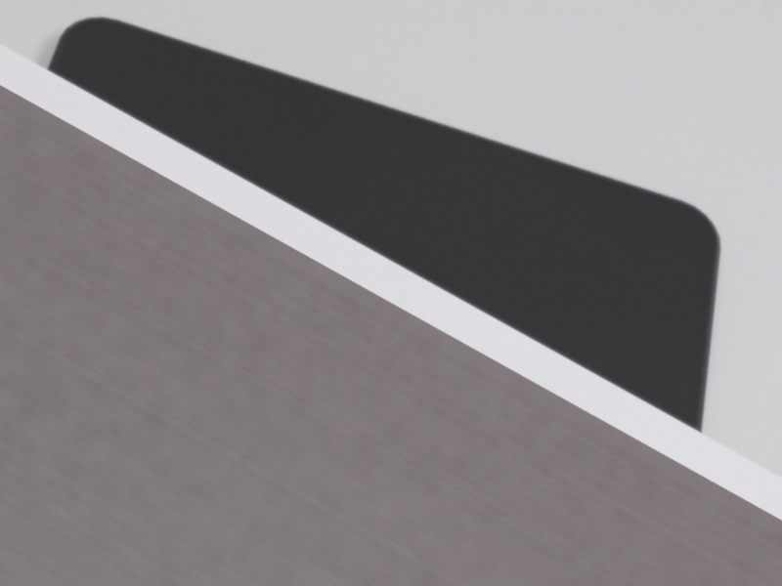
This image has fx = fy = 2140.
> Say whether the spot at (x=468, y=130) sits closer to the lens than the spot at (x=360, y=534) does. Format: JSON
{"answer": false}
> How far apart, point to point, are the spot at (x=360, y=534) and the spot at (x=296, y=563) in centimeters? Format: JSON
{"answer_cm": 1.6}
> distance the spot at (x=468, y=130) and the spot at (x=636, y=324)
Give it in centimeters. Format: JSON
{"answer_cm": 6.6}
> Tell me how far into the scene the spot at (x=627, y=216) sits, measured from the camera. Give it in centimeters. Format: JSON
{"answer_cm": 49.2}
